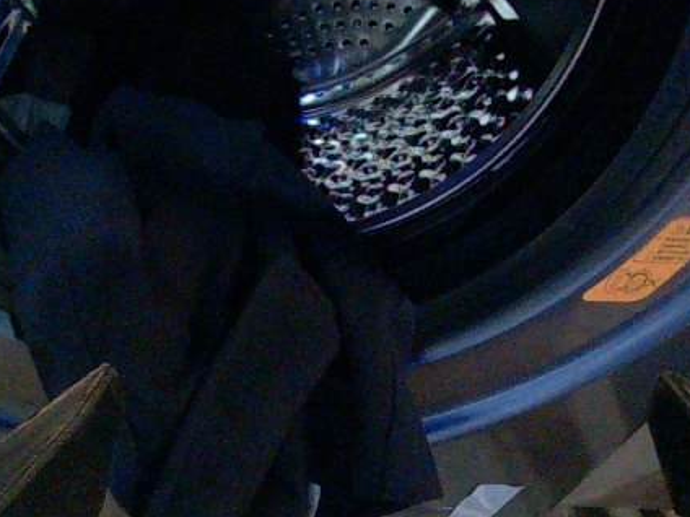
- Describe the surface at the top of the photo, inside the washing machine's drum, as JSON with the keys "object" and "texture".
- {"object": "washing machine drum", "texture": "metal dotted with small round holes"}
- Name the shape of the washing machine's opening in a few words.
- Round, like a circle
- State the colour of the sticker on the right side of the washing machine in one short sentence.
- The sticker is orange.
- Depth reading at the drum at (402, 114)? (Unit: millimeters)
- 709 millimeters
